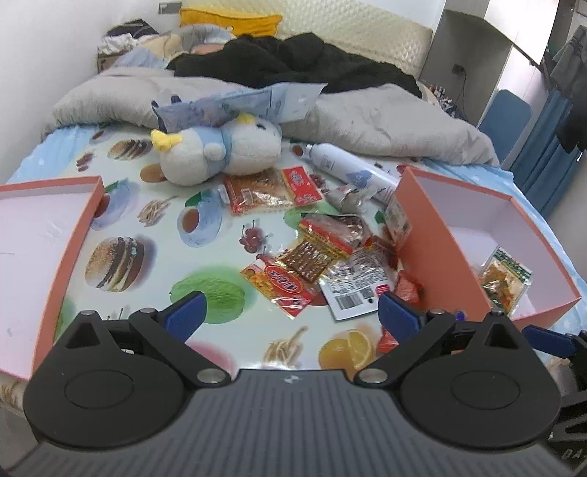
**How much extra distance from the camera does the grey quilt at (385,110) have compared with the plush bird at (224,147)?**
12.1 inches

**At what distance from the camera does the box lid at (73,235) appear?**
11.4 inches

**From the camera, how far is the white bottle at (349,169)?**
21.0 inches

**What distance is the spot at pixel (149,138) from the camera at?**
21.7 inches

